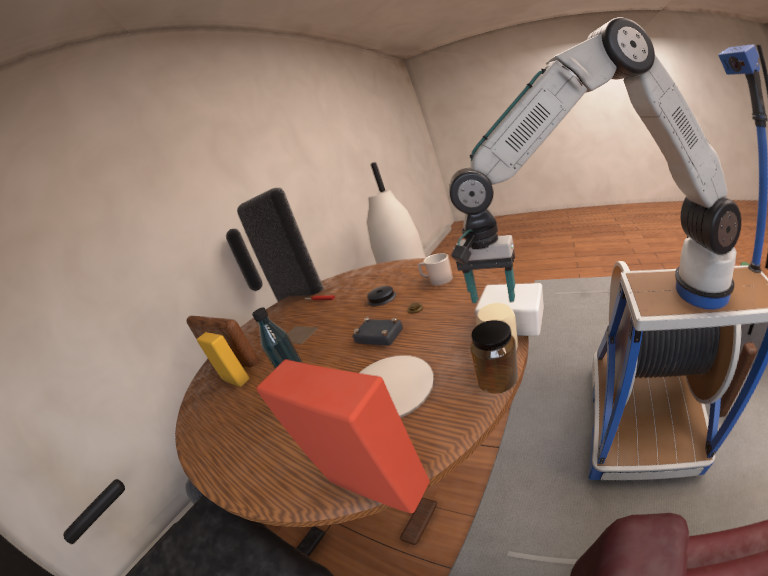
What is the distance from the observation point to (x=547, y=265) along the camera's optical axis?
251.7cm

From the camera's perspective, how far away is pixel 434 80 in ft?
11.975

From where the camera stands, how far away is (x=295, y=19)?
66.96 inches

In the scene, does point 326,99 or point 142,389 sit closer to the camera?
point 142,389

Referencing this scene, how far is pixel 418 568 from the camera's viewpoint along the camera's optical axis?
0.796 meters

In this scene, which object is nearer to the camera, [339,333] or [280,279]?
[339,333]

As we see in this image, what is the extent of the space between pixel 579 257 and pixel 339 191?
2272 millimetres

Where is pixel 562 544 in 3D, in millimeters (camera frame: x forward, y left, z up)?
(674, -638, -917)

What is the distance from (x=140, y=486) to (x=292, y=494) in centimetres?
139.2

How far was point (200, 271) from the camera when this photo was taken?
1472mm

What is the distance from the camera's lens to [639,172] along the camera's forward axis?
2878 millimetres

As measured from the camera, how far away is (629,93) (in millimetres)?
364

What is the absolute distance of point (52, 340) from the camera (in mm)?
757

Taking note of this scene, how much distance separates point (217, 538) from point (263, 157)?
80.94 inches

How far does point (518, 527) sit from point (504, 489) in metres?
0.190

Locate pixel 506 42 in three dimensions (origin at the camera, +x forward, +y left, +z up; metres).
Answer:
(2.888, -1.633, 3.272)

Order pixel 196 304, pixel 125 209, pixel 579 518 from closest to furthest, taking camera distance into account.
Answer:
1. pixel 579 518
2. pixel 125 209
3. pixel 196 304

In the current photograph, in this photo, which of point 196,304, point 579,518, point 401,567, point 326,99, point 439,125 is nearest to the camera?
point 579,518

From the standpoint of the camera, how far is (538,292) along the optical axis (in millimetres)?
685

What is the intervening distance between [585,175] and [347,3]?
3.559 m

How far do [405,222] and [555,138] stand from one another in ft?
9.761

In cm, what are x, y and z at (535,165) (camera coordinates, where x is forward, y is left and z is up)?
(364.3, -211.2, 170.8)

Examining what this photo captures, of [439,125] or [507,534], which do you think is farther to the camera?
[439,125]
